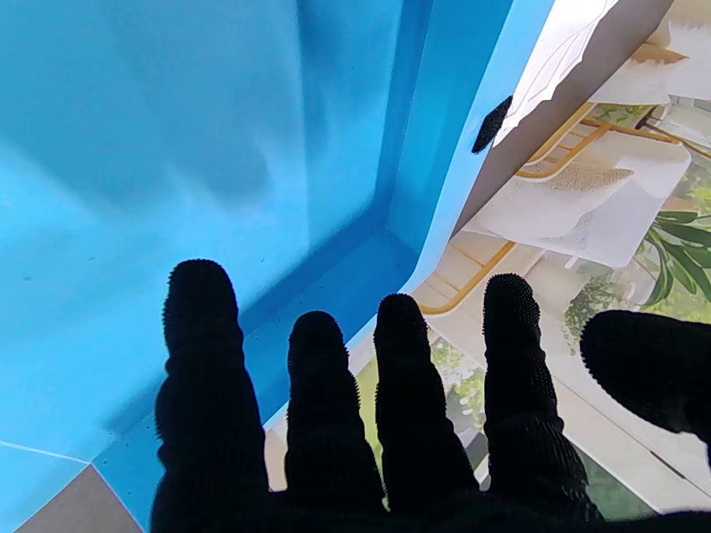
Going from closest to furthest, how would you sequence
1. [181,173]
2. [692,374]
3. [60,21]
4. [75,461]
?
[692,374] < [60,21] < [181,173] < [75,461]

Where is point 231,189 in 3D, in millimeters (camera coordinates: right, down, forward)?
(-48, -31, 168)

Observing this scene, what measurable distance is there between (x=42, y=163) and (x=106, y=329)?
0.078 m

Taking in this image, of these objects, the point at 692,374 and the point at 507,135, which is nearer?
the point at 692,374

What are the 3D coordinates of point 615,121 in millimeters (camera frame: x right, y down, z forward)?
(454, -254, 654)

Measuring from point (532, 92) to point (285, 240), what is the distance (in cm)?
31.8

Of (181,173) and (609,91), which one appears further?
(609,91)

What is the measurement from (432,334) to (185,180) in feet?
1.291

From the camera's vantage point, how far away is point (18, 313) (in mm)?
137

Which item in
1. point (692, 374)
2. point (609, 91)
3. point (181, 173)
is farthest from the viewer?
point (609, 91)

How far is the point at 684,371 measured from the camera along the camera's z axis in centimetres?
6.0

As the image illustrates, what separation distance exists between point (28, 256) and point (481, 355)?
0.448 m

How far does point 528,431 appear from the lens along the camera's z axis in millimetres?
93

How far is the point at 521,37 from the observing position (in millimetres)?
149

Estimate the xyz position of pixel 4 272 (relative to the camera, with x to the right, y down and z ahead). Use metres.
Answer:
(-0.098, 0.002, 0.125)

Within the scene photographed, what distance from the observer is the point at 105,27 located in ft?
0.332

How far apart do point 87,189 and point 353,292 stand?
0.590 ft

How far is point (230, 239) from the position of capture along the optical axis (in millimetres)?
189

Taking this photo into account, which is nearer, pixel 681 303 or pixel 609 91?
pixel 681 303

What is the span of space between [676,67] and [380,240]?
83.0 cm

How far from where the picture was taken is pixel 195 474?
6.9cm

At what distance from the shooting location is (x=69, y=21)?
96 millimetres

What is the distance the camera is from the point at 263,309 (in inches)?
10.19
